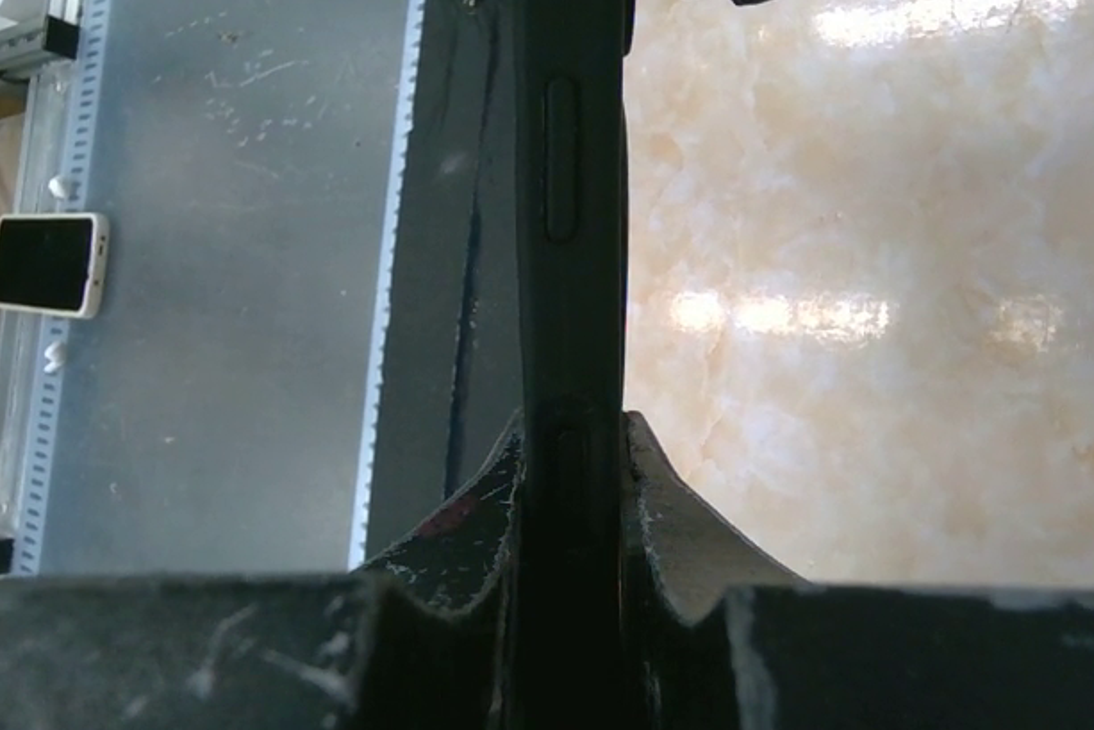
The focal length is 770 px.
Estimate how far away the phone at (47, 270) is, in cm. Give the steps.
Physical size ~ 7.9 cm
Opposite edges: (42, 313), (55, 214)
Size in pixels = sqrt((55 - 42)**2 + (313 - 214)**2) = 100 px
Distance = focal length * physical size / size in pixels = 770 * 7.9 / 100 = 60.8 cm
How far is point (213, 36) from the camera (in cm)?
54.3
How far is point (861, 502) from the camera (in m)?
0.300
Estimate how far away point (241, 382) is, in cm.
49.3
